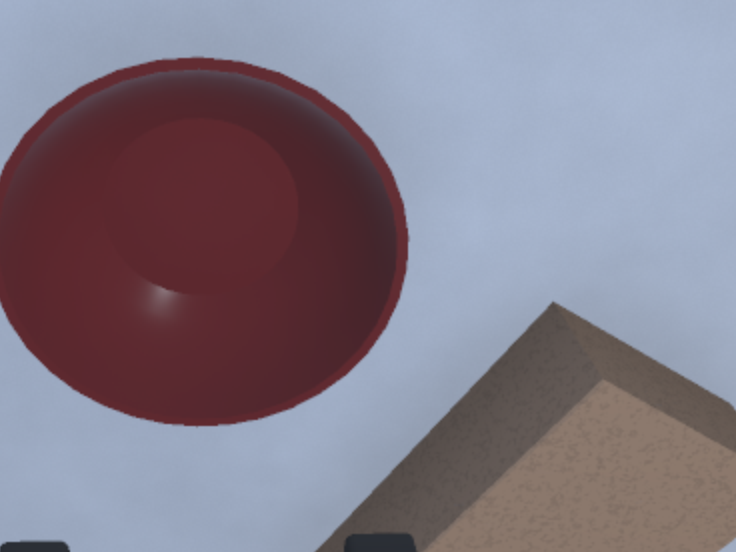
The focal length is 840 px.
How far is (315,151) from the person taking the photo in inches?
9.34

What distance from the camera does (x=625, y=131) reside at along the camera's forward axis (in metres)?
0.264

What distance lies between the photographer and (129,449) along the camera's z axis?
0.982 ft

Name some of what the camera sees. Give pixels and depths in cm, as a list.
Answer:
- bowl (197, 241): 25.6 cm
- box (549, 507): 27.9 cm

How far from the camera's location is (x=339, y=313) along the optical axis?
0.254 m

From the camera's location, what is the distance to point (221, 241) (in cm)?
25.7

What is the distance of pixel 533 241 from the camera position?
0.916 feet
